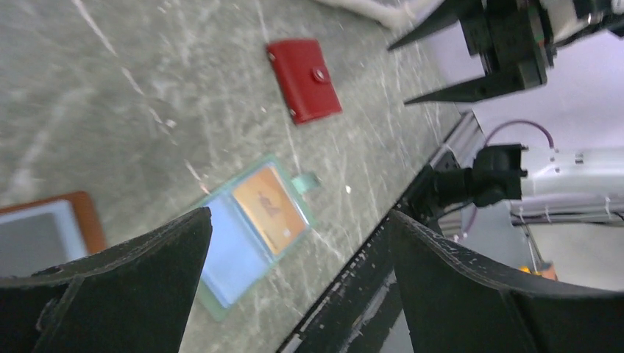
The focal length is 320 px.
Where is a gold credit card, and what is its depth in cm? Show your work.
Pixel: (260, 195)
Opposite edges: (250, 176), (294, 240)
Apparent size = sqrt((294 - 250)^2 + (240 - 176)^2) = 78 px
Physical size: about 8.8 cm
Depth = focal length * physical size / apparent size = 320 * 8.8 / 78 = 36.1 cm
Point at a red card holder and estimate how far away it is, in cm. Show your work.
Pixel: (295, 54)
Opposite edges: (290, 39), (317, 118)
Apparent size = sqrt((317 - 290)^2 + (118 - 39)^2) = 83 px
Physical size: about 10.5 cm
Depth = focal length * physical size / apparent size = 320 * 10.5 / 83 = 40.5 cm
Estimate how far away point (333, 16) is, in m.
0.500
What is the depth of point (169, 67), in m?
0.319
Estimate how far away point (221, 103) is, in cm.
34.8
